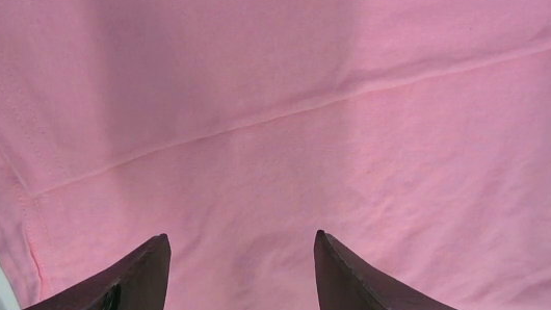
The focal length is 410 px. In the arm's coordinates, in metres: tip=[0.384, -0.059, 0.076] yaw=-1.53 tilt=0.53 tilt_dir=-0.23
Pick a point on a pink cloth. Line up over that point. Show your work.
Pink cloth: at (234, 99)
Spot straight below the gripper: (221, 185)
Offset right in the image ≈ 0.007 m
Offset up in the image ≈ 0.043 m
Image right, in the arm's axes = (cos(yaw), sin(yaw)) = (cos(-1.53), sin(-1.53)) = (0.041, -0.999)
Image up, in the arm's axes = (-sin(yaw), cos(yaw)) = (0.999, 0.041)
Move = offset right × image right + offset up × image up = 0.007 × (0.041, -0.999) + 0.043 × (0.999, 0.041) = (0.043, -0.005) m
Target = tip + move = (0.384, -0.059) + (0.043, -0.005) = (0.427, -0.064) m
Distance to move = √(0.043² + (-0.005)²) = 0.043 m
Lined up before moving (within 0.02 m)? 0.043 ≥ 0.02, so no
